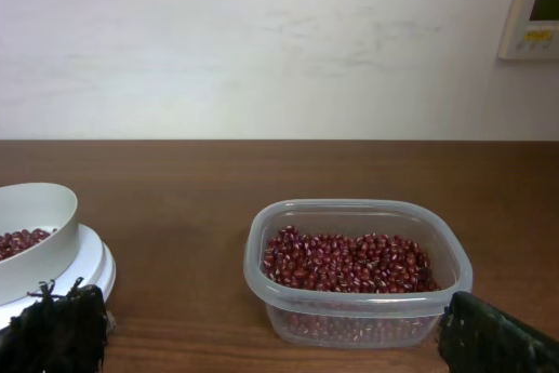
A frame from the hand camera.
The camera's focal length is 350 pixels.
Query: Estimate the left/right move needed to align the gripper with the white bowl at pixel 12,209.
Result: It's 24.9 centimeters left.
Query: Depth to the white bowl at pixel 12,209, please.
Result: The camera is 32.3 centimeters from the white bowl at pixel 12,209.
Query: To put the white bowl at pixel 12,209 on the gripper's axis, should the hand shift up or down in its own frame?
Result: In the end effector's frame, pointing straight at the white bowl at pixel 12,209 requires the gripper to move down.
